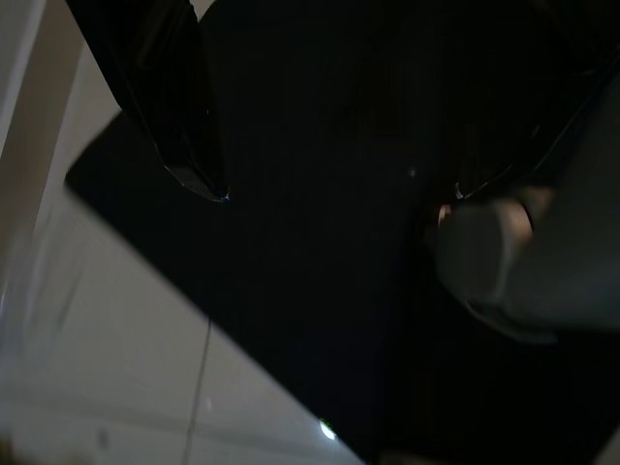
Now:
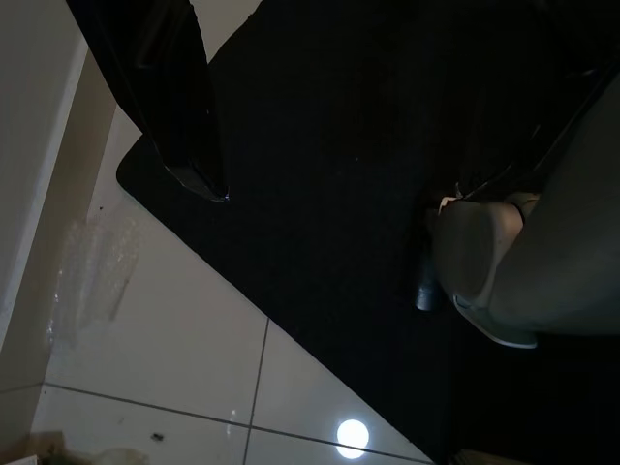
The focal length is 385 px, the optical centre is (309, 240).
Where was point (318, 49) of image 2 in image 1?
[261, 60]
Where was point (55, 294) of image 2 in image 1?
[3, 301]
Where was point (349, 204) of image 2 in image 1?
[287, 216]
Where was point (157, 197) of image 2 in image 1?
[104, 206]
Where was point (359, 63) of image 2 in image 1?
[302, 74]
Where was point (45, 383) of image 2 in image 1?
out of view
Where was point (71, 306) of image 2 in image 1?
[19, 313]
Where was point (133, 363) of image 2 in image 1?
[79, 368]
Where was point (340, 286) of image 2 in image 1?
[276, 295]
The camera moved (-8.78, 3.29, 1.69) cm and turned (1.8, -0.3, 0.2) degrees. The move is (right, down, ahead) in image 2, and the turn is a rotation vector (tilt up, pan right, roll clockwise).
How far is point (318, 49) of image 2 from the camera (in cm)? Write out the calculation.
Match in image 1: (261, 60)
Lens distortion: small
With the camera's turn undone = (261, 60) rotated by (-1.8, 0.3, -0.2) degrees = (263, 75)
Parallax in x = 263 - 318 = -55 px
Pixels from centre = 263 - 309 = -46 px
Depth = (focal length · move right - pixels from centre · move ahead) / parallax = (385 · (-8.78) - (-46) · 1.69) / (-55) = (-3380.3 - (-77.74)) / (-55) = -3302.56 / (-55) = 60.0 cm
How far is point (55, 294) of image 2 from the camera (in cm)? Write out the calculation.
Match in image 1: (3, 301)
Lens distortion: small
With the camera's turn undone = (3, 301) rotated by (-1.8, 0.3, -0.2) degrees = (5, 314)
Parallax in x = 5 - 55 = -50 px
Pixels from centre = 5 - 309 = -304 px
Depth = (focal length · move right - pixels from centre · move ahead) / parallax = (385 · (-8.78) - (-304) · 1.69) / (-50) = (-3380.3 - (-513.76)) / (-50) = -2866.54 / (-50) = 57.3 cm
